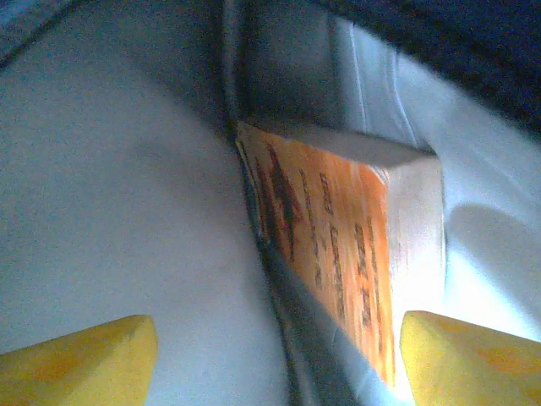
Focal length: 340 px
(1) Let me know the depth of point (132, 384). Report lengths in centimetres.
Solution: Approximately 8.0 centimetres.
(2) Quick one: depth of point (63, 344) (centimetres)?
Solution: 7.3 centimetres, roughly.
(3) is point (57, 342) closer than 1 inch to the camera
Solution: No.
